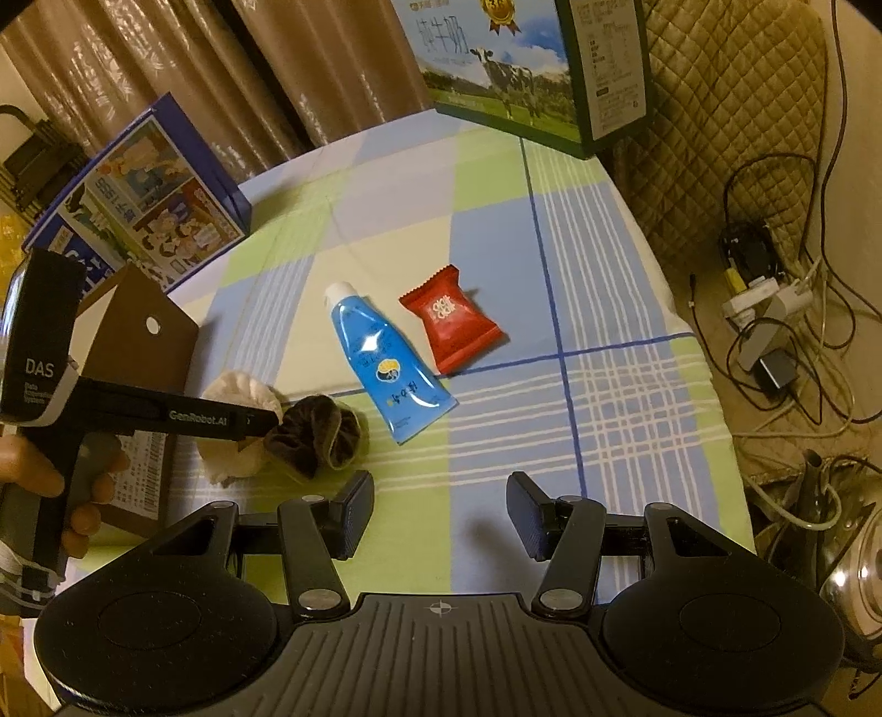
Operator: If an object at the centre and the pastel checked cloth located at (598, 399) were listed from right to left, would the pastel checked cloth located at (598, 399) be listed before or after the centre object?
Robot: before
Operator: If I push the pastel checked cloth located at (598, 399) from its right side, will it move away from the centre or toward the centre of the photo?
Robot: toward the centre
